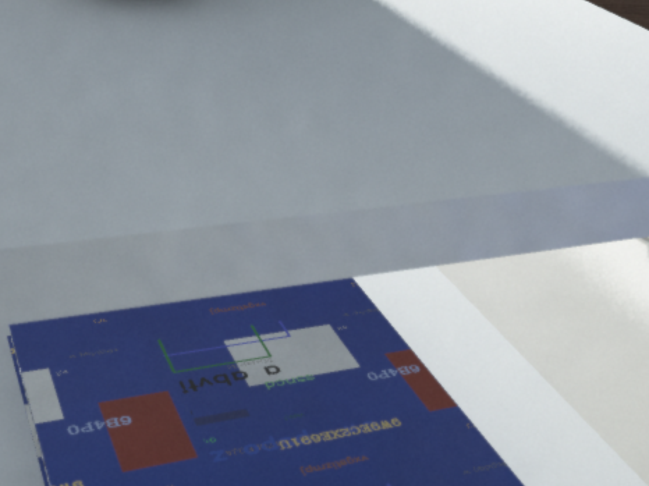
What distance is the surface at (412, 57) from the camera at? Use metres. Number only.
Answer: 0.35
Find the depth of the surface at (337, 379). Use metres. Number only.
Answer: 0.47
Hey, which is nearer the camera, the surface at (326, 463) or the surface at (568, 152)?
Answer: surface at (568, 152)
